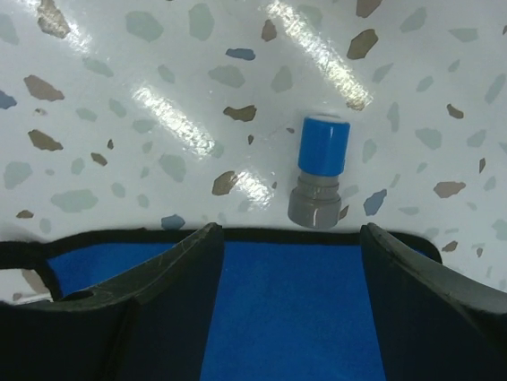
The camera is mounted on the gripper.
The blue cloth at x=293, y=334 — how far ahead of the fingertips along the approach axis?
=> 0.7 centimetres
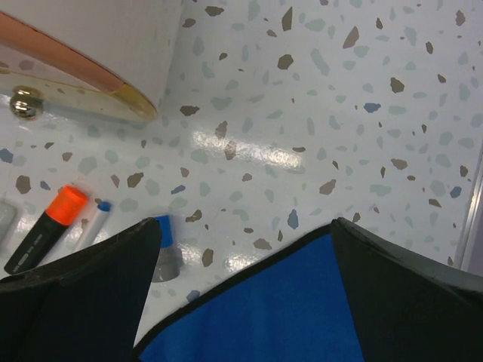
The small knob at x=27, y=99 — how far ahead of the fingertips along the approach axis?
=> 12.2 centimetres
